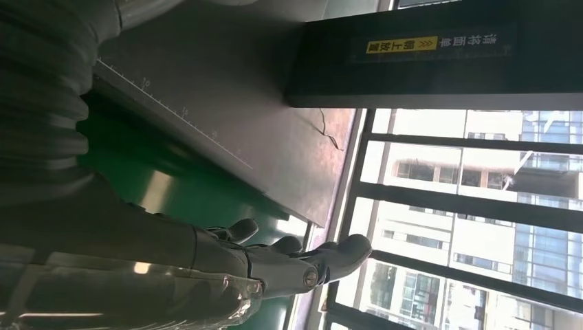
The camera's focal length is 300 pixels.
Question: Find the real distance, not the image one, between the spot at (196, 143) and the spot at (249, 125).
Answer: roughly 3.5 in

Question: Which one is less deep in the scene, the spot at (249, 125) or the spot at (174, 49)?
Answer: the spot at (174, 49)

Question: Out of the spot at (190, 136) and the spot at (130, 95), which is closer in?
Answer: the spot at (130, 95)

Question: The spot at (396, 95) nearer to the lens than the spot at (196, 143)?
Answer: nope

